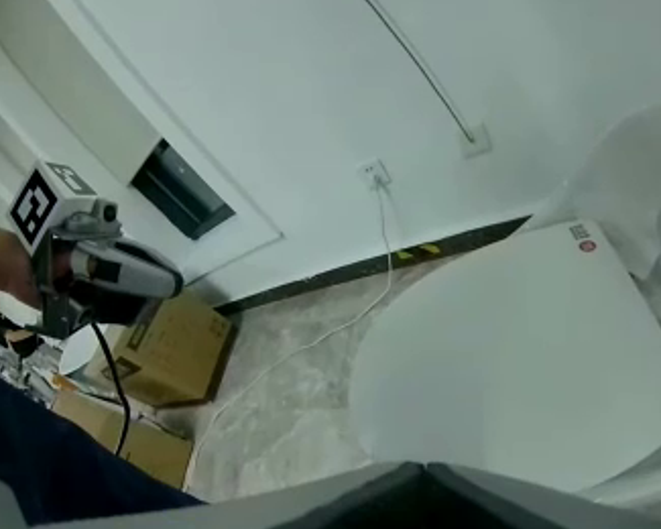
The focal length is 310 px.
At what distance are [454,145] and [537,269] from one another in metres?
0.66

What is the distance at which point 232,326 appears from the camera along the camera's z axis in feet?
6.17

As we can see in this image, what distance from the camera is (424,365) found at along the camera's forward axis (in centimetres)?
39.1

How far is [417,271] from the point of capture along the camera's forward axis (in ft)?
4.03

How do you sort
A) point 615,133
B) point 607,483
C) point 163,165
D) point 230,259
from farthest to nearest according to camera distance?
1. point 163,165
2. point 230,259
3. point 615,133
4. point 607,483

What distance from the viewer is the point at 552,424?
0.746 ft

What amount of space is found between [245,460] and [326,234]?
1.00m

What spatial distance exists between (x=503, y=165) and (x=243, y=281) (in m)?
1.47

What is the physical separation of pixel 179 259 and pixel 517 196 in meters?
1.99

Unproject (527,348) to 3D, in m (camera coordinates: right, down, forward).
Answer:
(0.226, 0.096, 0.296)

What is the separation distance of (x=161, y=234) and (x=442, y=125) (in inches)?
71.56

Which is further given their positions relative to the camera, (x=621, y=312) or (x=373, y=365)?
(x=373, y=365)

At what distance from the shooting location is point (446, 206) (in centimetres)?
105.0

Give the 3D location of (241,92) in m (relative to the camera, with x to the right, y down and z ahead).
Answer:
(-0.316, -0.566, 1.002)

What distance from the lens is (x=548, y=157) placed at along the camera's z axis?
780 mm

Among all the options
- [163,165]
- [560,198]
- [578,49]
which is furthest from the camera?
[163,165]

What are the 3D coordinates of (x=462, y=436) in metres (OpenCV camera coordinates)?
(0.141, 0.195, 0.290)

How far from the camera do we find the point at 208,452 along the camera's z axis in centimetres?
132.2

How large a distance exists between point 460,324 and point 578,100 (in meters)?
0.78

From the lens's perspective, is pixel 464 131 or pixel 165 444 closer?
pixel 464 131

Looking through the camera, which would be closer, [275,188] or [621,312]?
[621,312]

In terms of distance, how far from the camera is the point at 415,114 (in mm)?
866

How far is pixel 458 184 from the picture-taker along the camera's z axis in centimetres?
97.2
